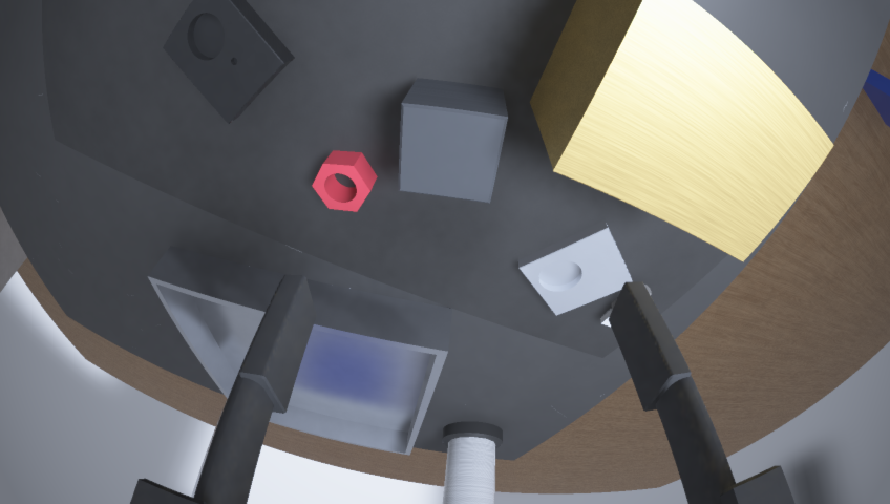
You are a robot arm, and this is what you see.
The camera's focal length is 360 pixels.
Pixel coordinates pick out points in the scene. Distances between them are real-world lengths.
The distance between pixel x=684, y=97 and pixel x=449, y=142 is 96 millimetres.
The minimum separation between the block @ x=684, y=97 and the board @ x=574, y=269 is 51 millimetres.
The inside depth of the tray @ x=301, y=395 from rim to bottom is 34 millimetres.
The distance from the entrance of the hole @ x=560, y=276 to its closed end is 6 millimetres.
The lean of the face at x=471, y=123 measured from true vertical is 90°.
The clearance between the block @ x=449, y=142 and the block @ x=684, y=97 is 15 millimetres.
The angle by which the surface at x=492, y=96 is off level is 90°.
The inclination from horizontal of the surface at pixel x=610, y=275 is 0°.
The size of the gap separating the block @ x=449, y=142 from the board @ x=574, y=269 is 77 millimetres.
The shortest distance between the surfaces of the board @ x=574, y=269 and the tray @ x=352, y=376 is 72 millimetres.
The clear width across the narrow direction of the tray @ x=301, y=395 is 264 millimetres.
